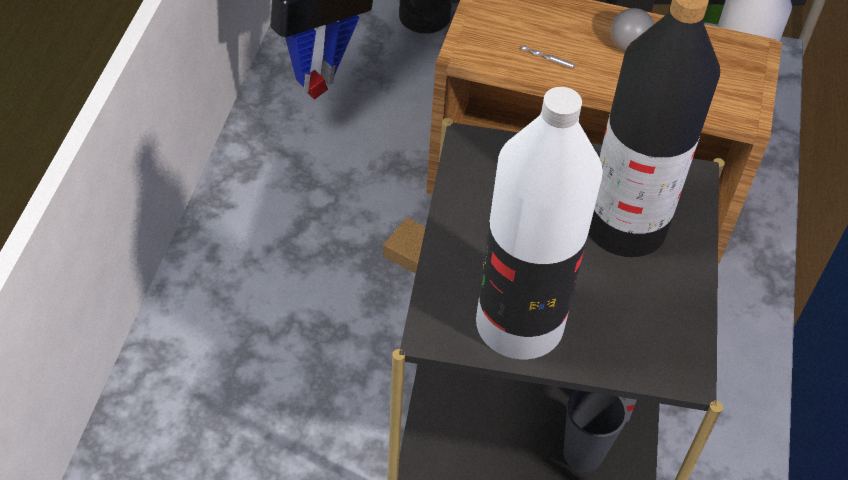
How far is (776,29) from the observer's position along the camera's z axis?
1.591 meters

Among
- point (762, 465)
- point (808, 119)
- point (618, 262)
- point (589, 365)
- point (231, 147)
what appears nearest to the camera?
point (589, 365)

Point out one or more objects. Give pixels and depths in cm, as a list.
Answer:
- cube (316,85): 159.4 cm

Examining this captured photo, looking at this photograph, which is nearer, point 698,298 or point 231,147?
point 698,298

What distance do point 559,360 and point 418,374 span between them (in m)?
0.367

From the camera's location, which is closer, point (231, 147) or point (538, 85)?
point (538, 85)

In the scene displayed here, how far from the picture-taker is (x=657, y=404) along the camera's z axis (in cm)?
146.3

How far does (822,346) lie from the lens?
7.338 ft

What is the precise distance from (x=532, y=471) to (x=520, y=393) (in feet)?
0.352

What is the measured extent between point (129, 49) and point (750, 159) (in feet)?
2.490

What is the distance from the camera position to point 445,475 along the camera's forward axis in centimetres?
139.1

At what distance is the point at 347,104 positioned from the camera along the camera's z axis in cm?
177.5

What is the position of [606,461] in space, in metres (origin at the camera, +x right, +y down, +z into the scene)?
(0.220, 0.267, 1.411)

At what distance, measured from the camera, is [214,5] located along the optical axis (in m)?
1.583

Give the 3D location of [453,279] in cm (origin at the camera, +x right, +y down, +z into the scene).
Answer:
(3.0, 4.0, 119.3)

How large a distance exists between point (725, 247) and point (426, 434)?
494 mm

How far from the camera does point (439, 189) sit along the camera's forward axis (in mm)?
1266

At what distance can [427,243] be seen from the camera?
4.003 feet
